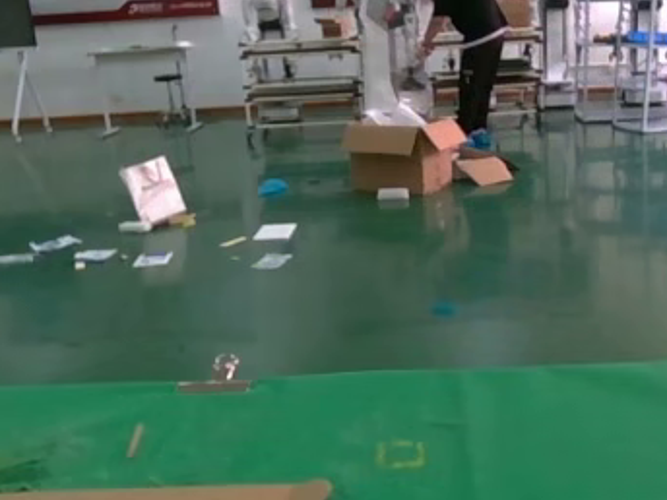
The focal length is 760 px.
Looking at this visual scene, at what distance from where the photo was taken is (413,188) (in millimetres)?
4487

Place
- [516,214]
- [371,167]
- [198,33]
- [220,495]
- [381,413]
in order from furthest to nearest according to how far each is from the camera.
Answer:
[198,33], [371,167], [516,214], [381,413], [220,495]

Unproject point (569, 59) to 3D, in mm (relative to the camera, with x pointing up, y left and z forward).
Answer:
(1675, -2061, 6461)

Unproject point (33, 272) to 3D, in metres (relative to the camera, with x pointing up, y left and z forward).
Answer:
(-0.106, 1.422, 3.802)

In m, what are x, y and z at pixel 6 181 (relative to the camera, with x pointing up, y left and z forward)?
(0.486, 2.281, 5.597)

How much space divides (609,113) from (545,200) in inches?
101.67

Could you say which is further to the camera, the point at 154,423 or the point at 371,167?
the point at 371,167

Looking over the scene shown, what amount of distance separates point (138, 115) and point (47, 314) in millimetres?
3834

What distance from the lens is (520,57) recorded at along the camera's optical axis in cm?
653.5

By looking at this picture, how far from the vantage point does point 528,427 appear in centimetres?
65.3

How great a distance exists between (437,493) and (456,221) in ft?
11.925

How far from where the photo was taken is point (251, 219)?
4.488m

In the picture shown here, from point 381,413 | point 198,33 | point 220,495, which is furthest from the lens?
point 198,33

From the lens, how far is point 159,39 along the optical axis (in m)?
6.550

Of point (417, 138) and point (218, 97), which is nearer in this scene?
point (417, 138)

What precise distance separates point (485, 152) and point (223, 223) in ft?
6.801

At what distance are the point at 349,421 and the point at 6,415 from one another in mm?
336

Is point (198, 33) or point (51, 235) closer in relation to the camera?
point (51, 235)

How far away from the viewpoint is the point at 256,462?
647mm

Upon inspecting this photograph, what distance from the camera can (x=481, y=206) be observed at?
4.399 meters

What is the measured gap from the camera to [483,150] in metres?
5.539

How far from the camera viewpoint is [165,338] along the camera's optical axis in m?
2.969

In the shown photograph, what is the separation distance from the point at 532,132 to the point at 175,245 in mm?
3430
